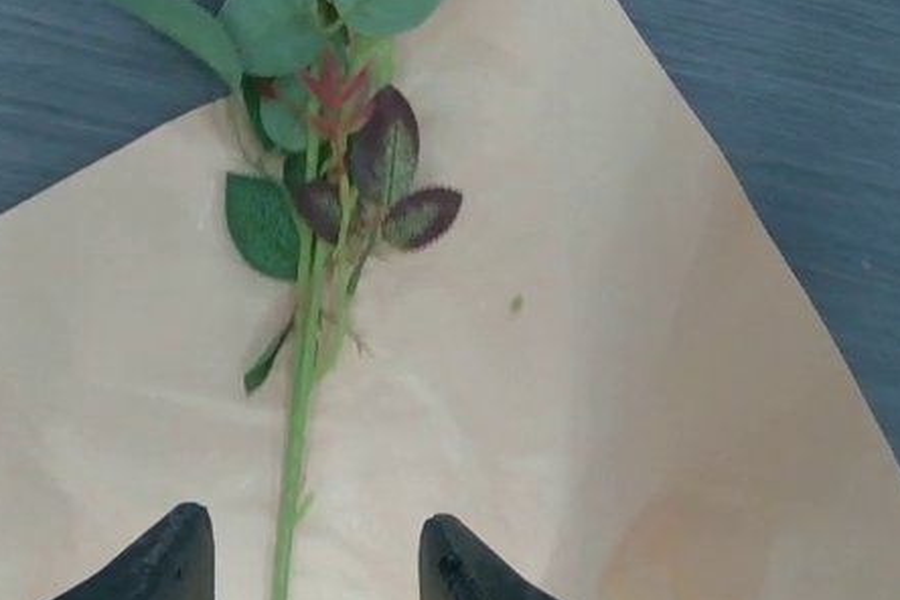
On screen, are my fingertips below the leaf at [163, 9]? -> Yes
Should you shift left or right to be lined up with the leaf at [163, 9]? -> Left
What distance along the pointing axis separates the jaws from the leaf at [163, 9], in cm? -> 20.0cm
